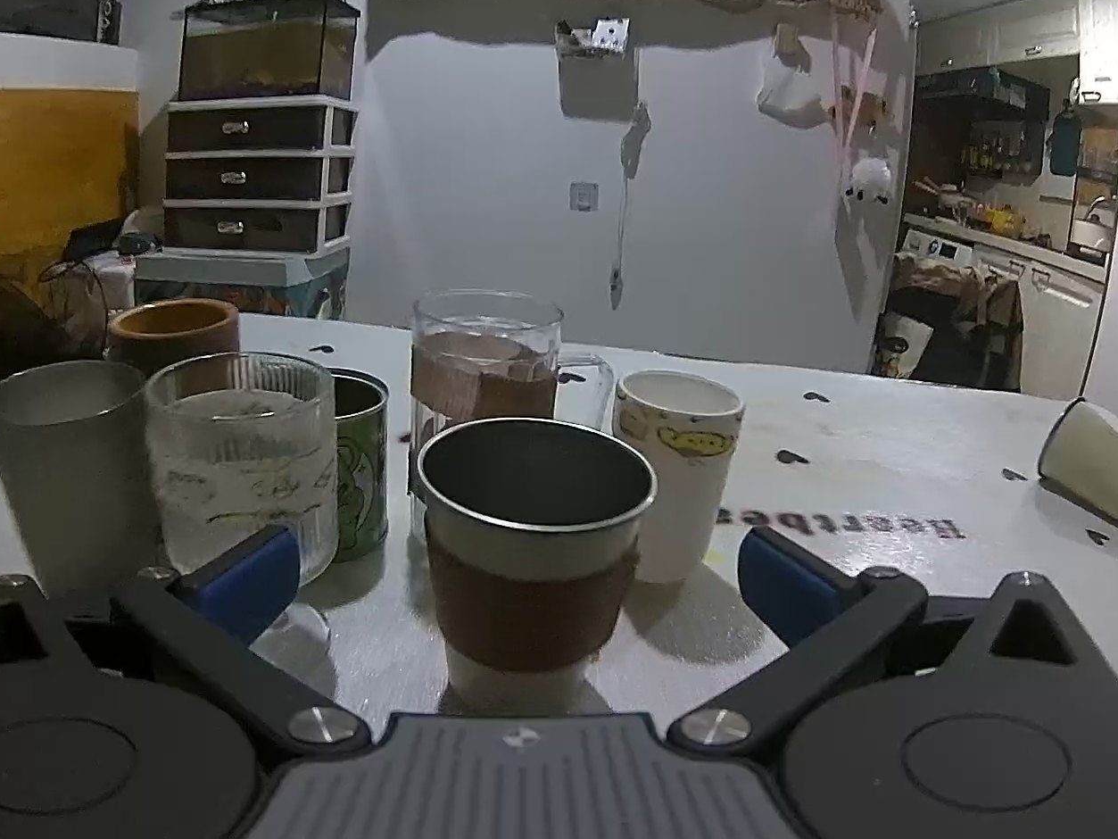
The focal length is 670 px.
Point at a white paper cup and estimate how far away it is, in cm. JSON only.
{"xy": [681, 419], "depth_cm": 29.7}
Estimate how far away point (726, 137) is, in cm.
121.1
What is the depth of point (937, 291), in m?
1.310
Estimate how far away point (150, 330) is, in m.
0.314
